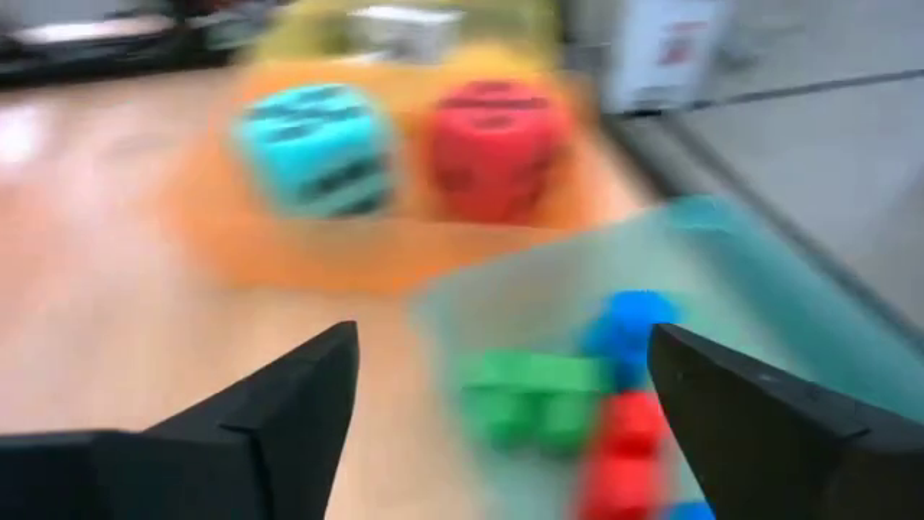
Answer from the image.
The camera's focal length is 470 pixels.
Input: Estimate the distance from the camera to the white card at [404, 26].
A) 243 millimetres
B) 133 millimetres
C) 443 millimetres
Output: C
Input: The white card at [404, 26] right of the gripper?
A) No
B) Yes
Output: A
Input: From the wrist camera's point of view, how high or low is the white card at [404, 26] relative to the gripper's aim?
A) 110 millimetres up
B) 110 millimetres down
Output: A
